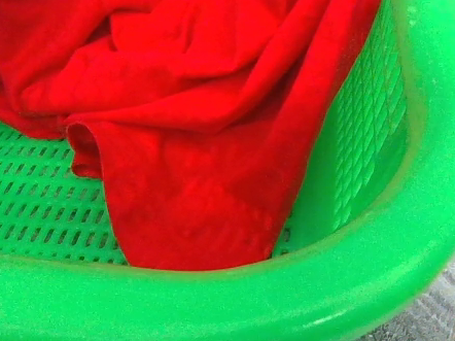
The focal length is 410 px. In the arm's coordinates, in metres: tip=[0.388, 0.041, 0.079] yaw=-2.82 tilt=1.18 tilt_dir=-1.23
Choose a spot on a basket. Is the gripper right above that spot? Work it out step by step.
Basket: at (32, 280)
Spot straight below the gripper: (268, 322)
Gap right in the picture ≈ -0.041 m
Gap up in the picture ≈ -0.003 m
Picture right, in the arm's axes = (cos(yaw), sin(yaw)) = (cos(-2.82), sin(-2.82)) = (-0.949, -0.316)
Picture up, in the arm's axes = (-sin(yaw), cos(yaw)) = (0.316, -0.949)
Move = gap right × picture right + gap up × picture up = -0.041 × (-0.949, -0.316) + (-0.003) × (0.316, -0.949) = (0.038, 0.016) m
New position = tip + move = (0.388, 0.041) + (0.038, 0.016) = (0.426, 0.057) m
Length of the move = √(0.038² + 0.016²) = 0.041 m
Lined up (within 0.02 m)? 0.041 ≥ 0.02, so no
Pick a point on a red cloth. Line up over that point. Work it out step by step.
Red cloth: at (107, 66)
Spot straight below the gripper: (268, 322)
Gap right in the picture ≈ -0.081 m
Gap up in the picture ≈ 0.137 m
Picture right, in the arm's axes = (cos(yaw), sin(yaw)) = (cos(-2.82), sin(-2.82)) = (-0.949, -0.316)
Picture up, in the arm's axes = (-sin(yaw), cos(yaw)) = (0.316, -0.949)
Move = gap right × picture right + gap up × picture up = -0.081 × (-0.949, -0.316) + 0.137 × (0.316, -0.949) = (0.120, -0.104) m
New position = tip + move = (0.388, 0.041) + (0.120, -0.104) = (0.508, -0.063) m
Length of the move = √(0.120² + (-0.104)²) = 0.159 m
Lined up before the move (within 0.02 m)? 0.159 ≥ 0.02, so no
